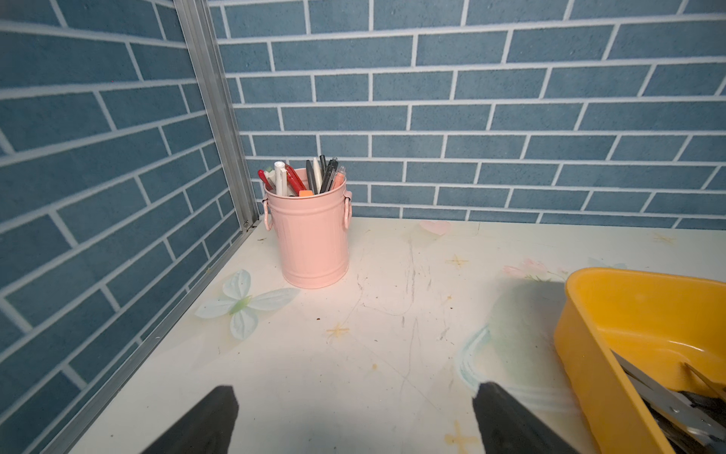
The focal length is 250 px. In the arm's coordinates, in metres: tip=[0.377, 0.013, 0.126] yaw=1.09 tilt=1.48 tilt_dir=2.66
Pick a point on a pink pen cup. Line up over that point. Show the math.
Pink pen cup: pixel (312, 236)
Going straight down, the gripper lands: below the picture
Error right in the picture ≈ -0.050 m
Error up in the picture ≈ 0.194 m
Picture right, in the arm's axes = (cos(yaw), sin(yaw)) = (cos(1.09), sin(1.09)) = (0.462, 0.887)
Picture up, in the arm's axes = (-sin(yaw), cos(yaw)) = (-0.887, 0.462)
Move = error right × picture right + error up × picture up = -0.050 × (0.462, 0.887) + 0.194 × (-0.887, 0.462) = (-0.195, 0.045) m
Goal = tip + move = (0.377, 0.013) + (-0.195, 0.045) = (0.182, 0.058) m
Length of the move = √((-0.195)² + 0.045²) = 0.200 m
Lined up already (within 0.02 m)? 0.200 ≥ 0.02, so no
